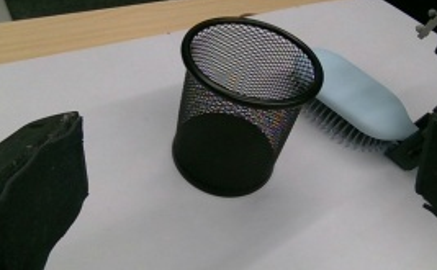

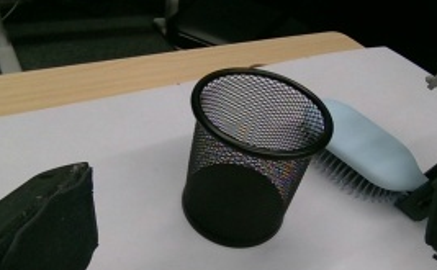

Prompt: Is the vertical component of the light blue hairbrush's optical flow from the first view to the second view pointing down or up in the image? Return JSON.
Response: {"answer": "down"}

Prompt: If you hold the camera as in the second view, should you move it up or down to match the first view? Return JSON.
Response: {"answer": "down"}

